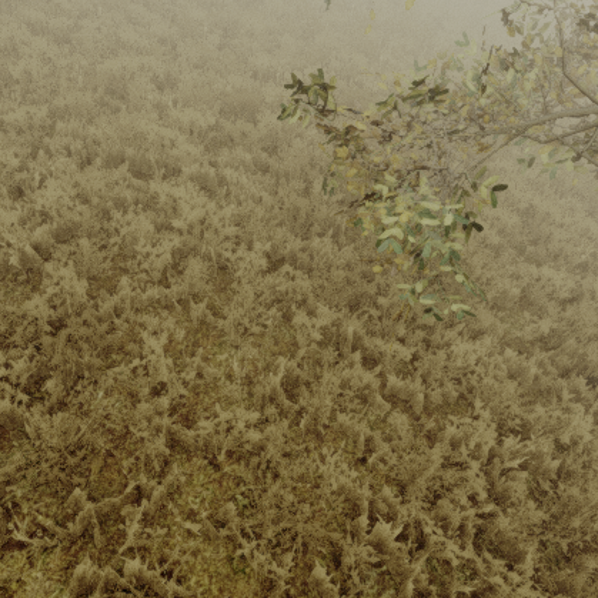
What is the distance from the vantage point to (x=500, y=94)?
4019 mm

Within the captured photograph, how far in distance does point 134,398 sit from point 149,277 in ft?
4.27

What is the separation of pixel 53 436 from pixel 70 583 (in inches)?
35.3

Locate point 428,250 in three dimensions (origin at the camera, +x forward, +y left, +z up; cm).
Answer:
(299, -86, 33)

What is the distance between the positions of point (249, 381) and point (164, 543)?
56.6 inches

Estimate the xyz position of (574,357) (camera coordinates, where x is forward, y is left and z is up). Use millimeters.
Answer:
(5228, -3112, -628)

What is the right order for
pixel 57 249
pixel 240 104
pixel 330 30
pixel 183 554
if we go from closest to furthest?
pixel 183 554 → pixel 57 249 → pixel 240 104 → pixel 330 30

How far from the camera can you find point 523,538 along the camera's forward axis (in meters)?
3.78

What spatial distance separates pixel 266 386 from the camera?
170 inches

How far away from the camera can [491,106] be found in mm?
4084

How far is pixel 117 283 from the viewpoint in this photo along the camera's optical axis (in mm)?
4878

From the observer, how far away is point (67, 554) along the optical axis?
132 inches

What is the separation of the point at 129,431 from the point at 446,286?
152 inches

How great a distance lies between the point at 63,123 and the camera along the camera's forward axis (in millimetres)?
6284

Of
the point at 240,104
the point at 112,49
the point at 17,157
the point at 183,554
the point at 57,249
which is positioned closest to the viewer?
the point at 183,554

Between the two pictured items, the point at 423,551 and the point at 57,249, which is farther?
the point at 57,249

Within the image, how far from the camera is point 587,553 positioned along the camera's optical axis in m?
4.05

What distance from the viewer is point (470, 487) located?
395cm

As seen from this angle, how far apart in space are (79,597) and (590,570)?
147 inches

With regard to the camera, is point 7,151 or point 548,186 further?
point 548,186

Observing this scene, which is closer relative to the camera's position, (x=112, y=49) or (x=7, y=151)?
(x=7, y=151)

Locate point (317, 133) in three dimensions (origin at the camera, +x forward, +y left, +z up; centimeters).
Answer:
(717, -31, 272)

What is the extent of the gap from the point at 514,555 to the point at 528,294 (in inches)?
130
